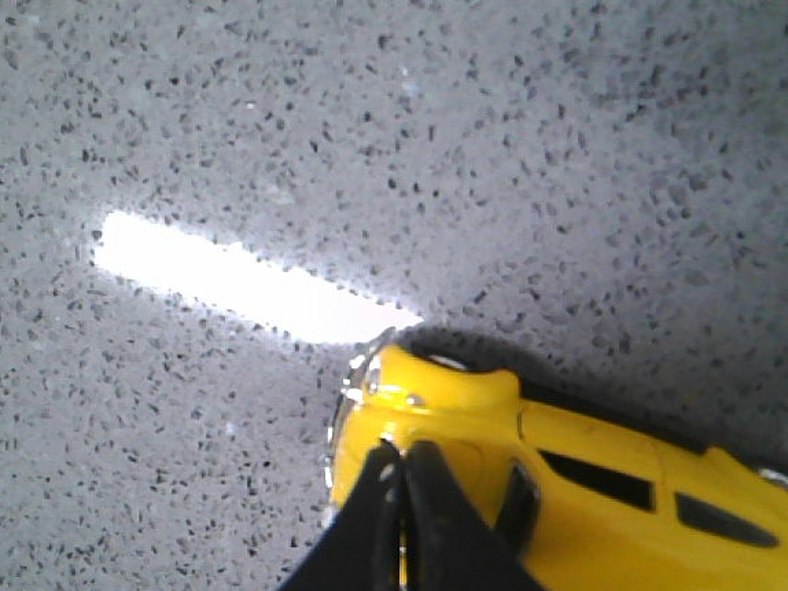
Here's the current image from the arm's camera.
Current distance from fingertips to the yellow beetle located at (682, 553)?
approximately 4.7 centimeters
